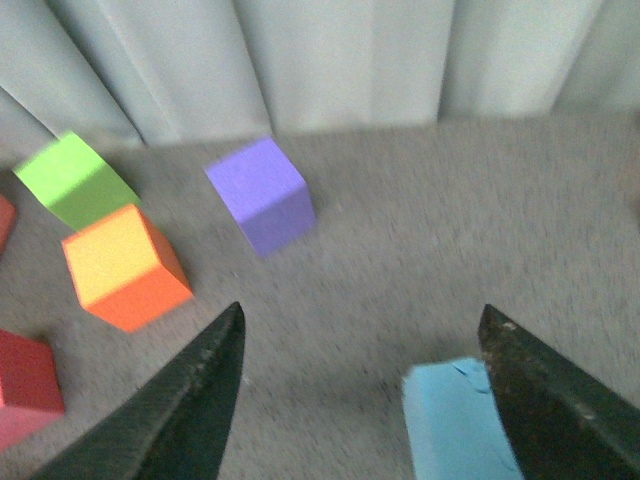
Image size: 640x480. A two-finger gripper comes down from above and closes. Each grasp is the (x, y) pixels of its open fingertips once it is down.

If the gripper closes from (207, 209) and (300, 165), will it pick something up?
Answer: Yes

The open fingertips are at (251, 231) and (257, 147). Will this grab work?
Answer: No

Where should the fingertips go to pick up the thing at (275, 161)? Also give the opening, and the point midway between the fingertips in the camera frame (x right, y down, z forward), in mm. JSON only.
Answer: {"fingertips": [[217, 223], [304, 174]], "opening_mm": 83, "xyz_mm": [-47, -39, 329]}

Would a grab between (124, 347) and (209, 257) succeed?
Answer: No

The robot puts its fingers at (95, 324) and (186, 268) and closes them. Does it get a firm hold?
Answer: Yes

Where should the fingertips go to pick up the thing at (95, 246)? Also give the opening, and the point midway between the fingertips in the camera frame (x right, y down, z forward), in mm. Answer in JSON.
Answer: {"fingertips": [[90, 316], [172, 231]], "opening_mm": 86, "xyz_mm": [-143, 20, 306]}

